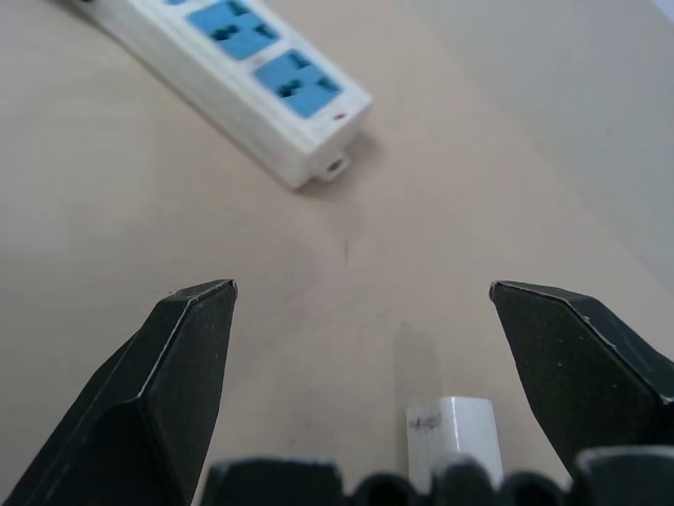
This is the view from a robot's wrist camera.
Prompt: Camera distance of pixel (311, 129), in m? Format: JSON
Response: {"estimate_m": 0.200}

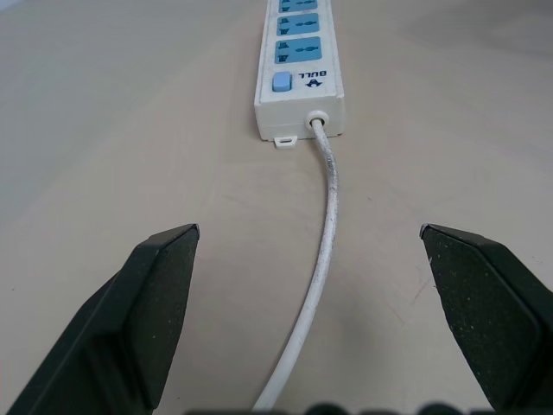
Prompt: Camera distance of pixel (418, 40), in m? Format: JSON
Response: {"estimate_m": 0.284}

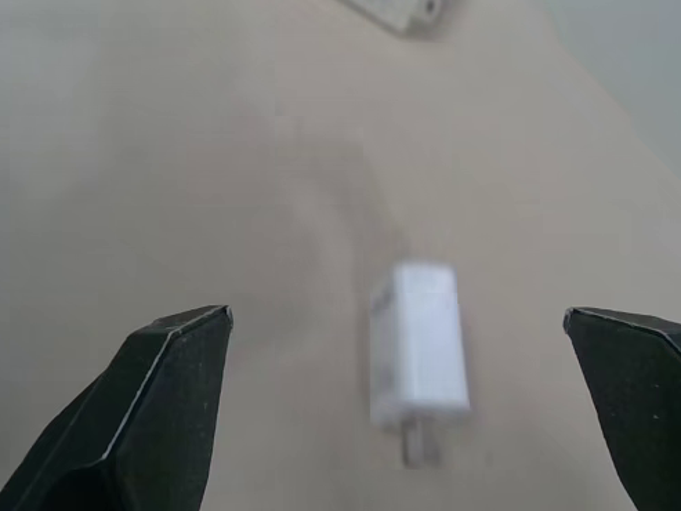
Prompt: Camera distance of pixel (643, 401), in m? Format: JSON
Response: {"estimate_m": 0.077}

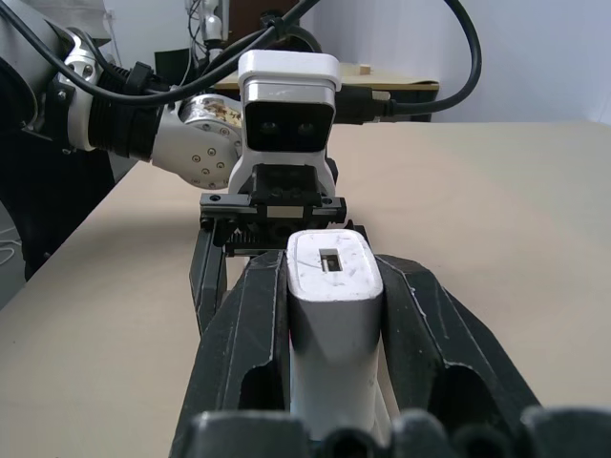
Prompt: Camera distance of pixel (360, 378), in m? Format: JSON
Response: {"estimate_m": 0.091}

